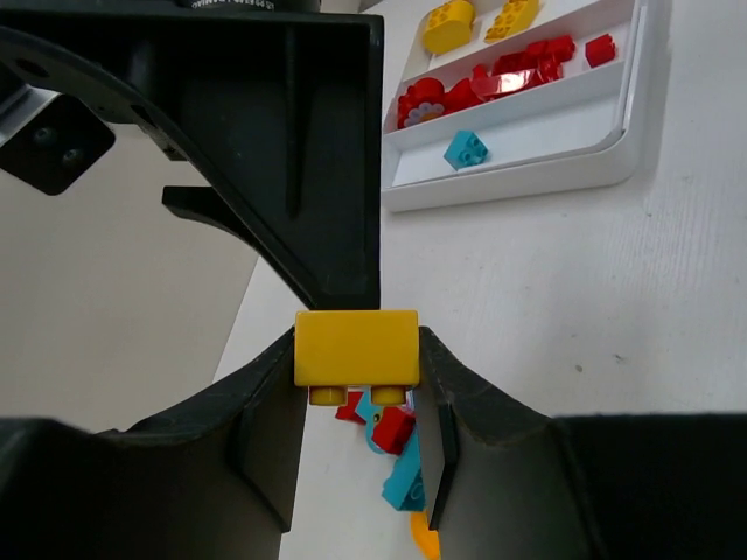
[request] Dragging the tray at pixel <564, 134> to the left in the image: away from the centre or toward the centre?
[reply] Toward the centre.
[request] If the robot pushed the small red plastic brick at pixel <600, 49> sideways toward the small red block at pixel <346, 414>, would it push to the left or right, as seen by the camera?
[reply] Left.
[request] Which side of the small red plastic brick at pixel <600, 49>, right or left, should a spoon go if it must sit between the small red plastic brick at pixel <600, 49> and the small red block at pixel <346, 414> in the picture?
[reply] Left.
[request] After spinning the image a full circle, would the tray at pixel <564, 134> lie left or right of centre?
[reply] Right.
